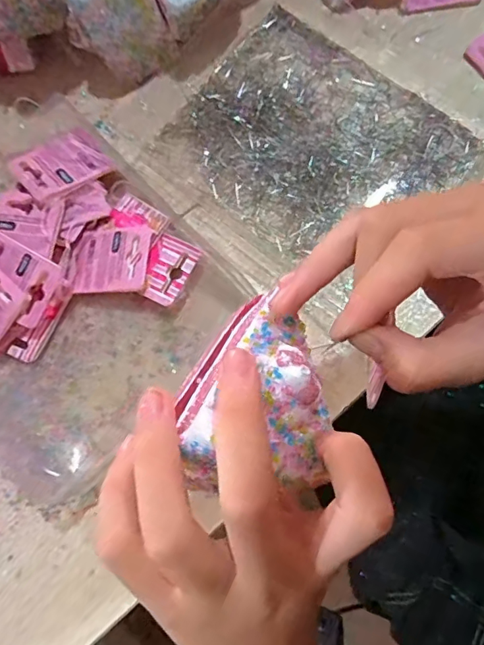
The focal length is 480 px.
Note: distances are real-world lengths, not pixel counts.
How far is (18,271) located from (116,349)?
7.6cm

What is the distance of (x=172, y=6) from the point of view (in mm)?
329

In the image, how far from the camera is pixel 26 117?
399 millimetres

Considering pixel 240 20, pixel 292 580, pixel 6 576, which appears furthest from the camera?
pixel 240 20

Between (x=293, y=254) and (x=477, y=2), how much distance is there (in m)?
0.24

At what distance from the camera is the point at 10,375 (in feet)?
1.15

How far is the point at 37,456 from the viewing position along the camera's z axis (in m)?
0.34

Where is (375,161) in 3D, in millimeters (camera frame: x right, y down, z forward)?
(97, -115, 327)

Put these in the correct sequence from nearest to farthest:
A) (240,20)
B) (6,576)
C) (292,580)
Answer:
(292,580) → (6,576) → (240,20)

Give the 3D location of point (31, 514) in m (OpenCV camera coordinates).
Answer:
(-0.127, 0.120, 0.330)

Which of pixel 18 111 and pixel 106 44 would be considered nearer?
pixel 106 44

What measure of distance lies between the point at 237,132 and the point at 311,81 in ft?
0.23

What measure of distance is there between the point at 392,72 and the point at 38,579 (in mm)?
417

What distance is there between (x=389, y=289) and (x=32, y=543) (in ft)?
0.94

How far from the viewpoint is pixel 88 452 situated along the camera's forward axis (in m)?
0.33

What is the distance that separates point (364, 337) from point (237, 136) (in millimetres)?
230

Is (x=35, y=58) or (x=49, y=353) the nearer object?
(x=49, y=353)

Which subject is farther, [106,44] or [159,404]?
[106,44]

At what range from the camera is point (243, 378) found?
0.532 ft

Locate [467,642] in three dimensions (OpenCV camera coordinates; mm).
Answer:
(169, 238, 335)

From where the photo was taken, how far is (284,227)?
332 millimetres

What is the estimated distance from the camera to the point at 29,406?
34.5 centimetres

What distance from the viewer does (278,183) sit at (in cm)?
33.7
